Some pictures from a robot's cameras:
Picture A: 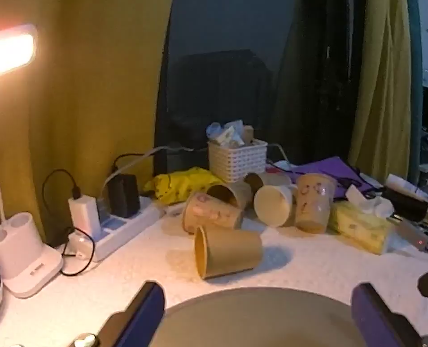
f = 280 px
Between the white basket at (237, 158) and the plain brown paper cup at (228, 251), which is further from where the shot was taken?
white basket
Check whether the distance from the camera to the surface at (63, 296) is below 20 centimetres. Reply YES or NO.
NO.
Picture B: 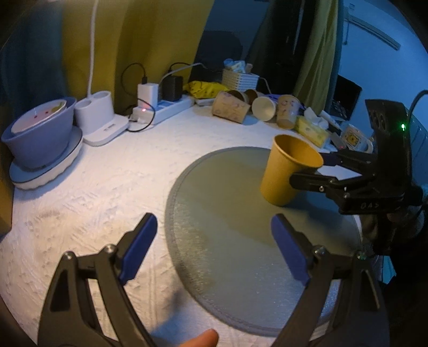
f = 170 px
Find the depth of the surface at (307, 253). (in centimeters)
6.6
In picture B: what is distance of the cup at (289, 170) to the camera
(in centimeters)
16.5
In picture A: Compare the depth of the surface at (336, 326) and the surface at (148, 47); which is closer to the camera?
surface at (336, 326)
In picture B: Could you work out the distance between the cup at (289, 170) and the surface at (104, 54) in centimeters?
37.4
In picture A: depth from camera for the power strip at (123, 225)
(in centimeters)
42.7
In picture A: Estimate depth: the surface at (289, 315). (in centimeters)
26.5
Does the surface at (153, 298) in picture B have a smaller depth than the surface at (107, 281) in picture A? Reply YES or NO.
YES.
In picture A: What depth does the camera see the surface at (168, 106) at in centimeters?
58.2
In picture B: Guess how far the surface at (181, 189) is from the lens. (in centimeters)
20.5
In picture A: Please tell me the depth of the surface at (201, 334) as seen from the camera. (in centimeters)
24.5
